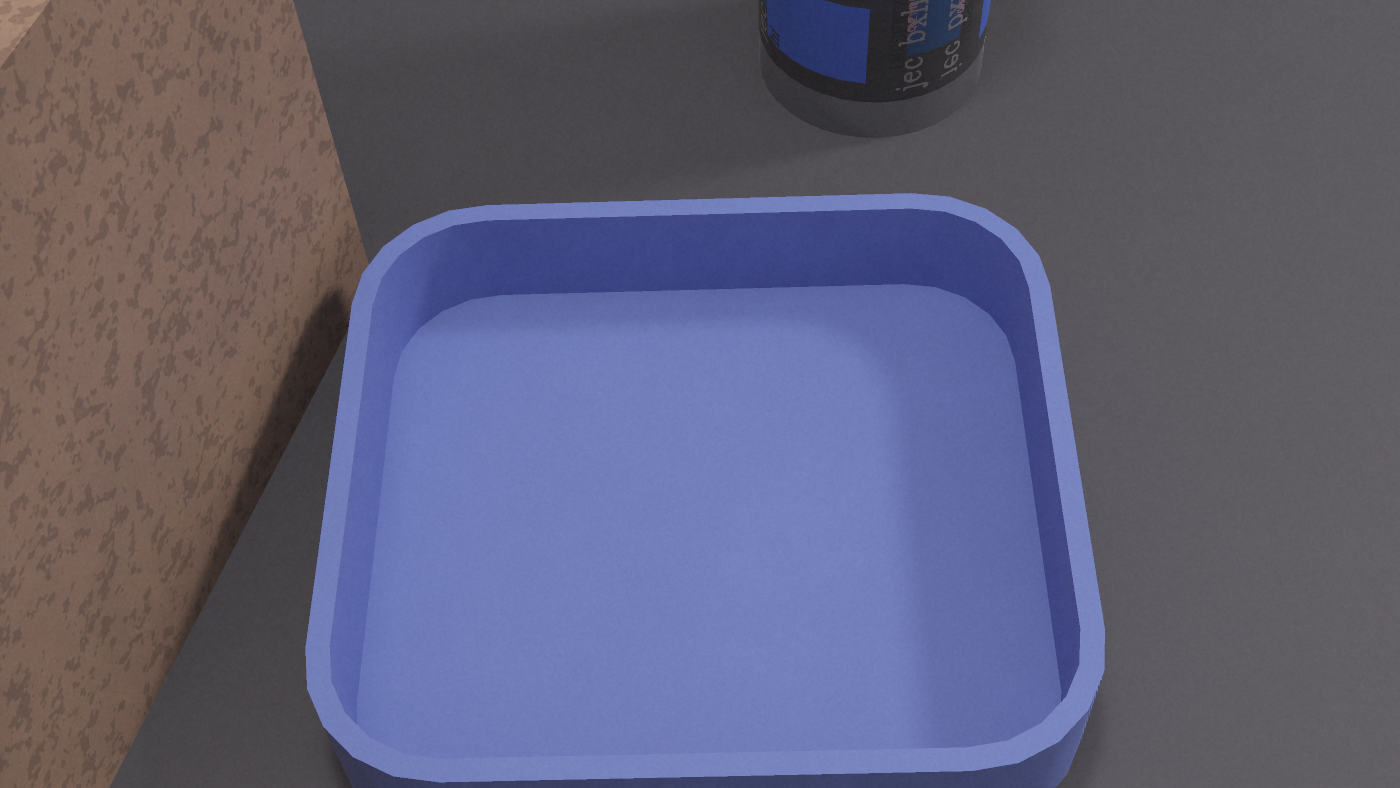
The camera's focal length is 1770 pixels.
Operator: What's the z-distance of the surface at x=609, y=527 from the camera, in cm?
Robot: ~45.3 cm
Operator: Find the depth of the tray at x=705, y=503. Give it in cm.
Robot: ~45.7 cm
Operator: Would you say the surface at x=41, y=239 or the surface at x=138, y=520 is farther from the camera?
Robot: The surface at x=138, y=520
